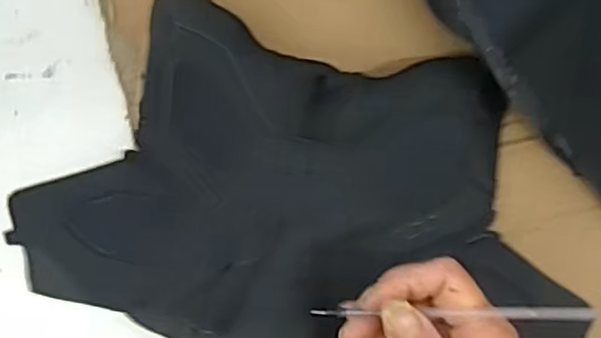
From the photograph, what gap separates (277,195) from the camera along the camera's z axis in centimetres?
35.3

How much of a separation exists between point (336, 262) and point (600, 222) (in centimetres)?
17.1

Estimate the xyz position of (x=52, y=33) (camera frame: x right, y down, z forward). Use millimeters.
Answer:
(-153, -81, 425)

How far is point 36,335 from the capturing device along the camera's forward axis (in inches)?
16.80

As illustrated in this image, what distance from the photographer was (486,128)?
372 mm

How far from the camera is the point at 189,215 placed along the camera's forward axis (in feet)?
1.231

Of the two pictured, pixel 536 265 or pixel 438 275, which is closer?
pixel 438 275

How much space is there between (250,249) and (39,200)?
0.501ft

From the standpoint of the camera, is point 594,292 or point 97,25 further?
point 97,25

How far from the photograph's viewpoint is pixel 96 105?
41.5 cm

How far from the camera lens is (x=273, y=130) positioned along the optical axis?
0.352 m

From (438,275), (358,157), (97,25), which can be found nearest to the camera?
(438,275)

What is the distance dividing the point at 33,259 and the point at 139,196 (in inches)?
3.34

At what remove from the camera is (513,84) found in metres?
0.342

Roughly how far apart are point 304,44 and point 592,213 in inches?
8.24

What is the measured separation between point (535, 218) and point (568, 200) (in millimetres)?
24

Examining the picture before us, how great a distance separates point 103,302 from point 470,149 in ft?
0.804

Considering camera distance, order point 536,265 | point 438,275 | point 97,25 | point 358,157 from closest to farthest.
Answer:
point 438,275 < point 358,157 < point 536,265 < point 97,25

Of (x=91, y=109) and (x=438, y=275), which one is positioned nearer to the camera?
(x=438, y=275)

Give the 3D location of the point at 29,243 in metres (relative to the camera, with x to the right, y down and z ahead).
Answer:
(-0.171, 0.049, 0.418)

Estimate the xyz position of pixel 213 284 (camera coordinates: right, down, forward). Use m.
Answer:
(-0.048, 0.066, 0.358)

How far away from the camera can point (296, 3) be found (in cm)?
41.6

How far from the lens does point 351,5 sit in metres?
0.411
